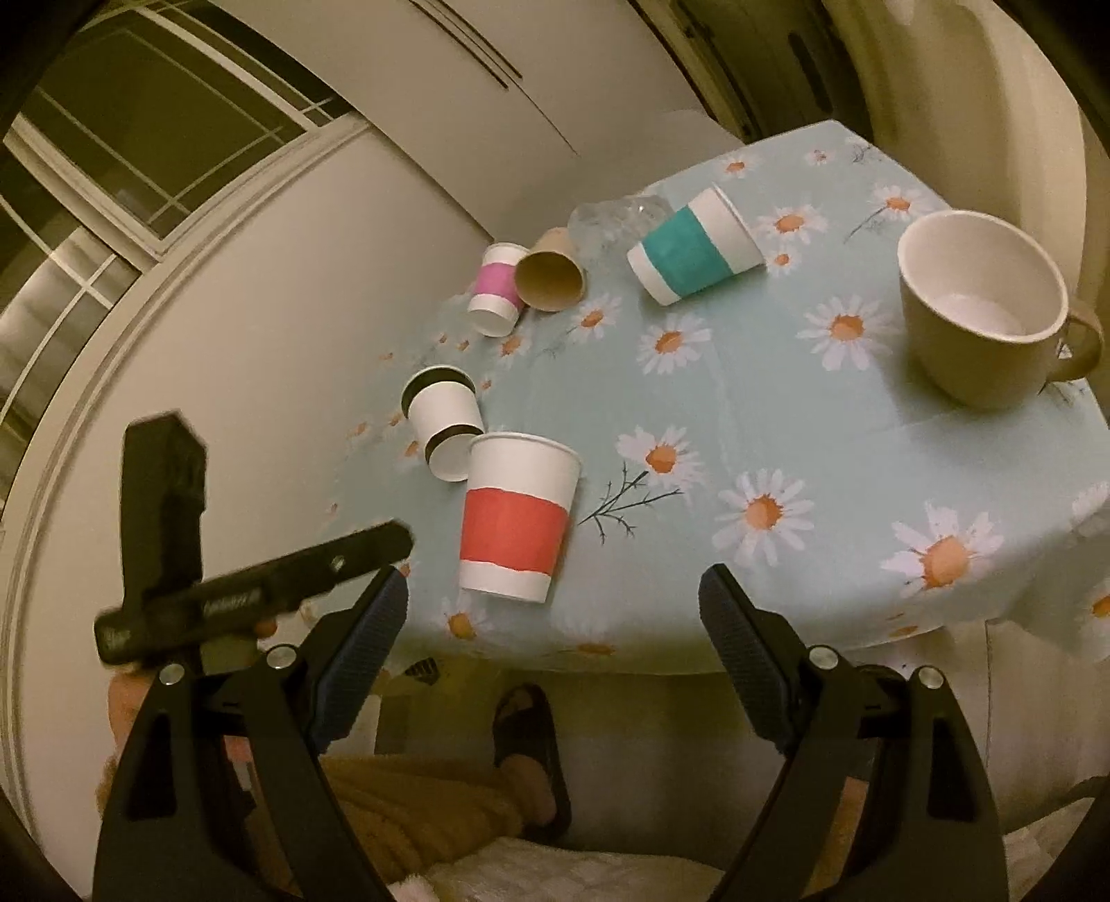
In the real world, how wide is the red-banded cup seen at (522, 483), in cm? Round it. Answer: 6
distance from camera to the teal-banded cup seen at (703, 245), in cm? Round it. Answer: 25
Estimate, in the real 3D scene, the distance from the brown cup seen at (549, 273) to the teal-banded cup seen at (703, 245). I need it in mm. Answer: 189
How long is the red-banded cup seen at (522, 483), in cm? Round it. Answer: 9
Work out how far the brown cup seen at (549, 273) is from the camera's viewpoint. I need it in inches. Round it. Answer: 16
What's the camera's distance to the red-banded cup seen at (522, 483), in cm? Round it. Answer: 24
